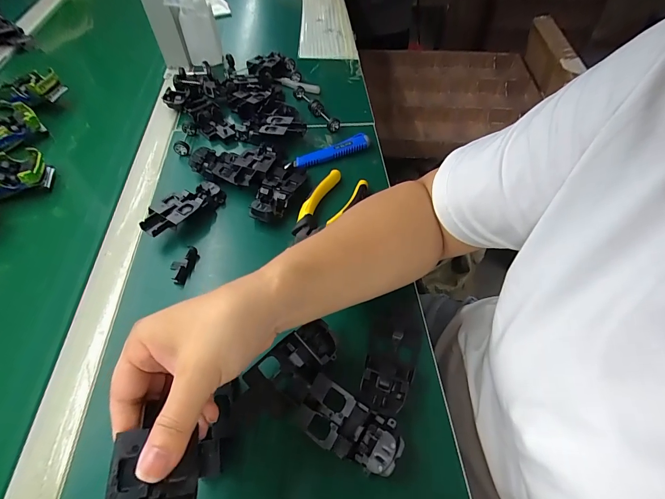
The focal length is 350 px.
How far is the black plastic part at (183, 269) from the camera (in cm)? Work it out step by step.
Edge pixels: (194, 246), (174, 283)
Real size across the view ≈ 4.5 cm
Apparent size = √((194 − 174)² + (283 − 246)²) = 42 px
Distance = focal length × real size ÷ apparent size = 350 × 4.5 ÷ 42 = 37.5 cm
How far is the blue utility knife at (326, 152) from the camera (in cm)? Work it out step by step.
Edge pixels: (284, 168), (367, 136)
Real size across the view ≈ 12.2 cm
Apparent size = √((367 − 284)² + (168 − 136)²) = 89 px
Distance = focal length × real size ÷ apparent size = 350 × 12.2 ÷ 89 = 48.0 cm
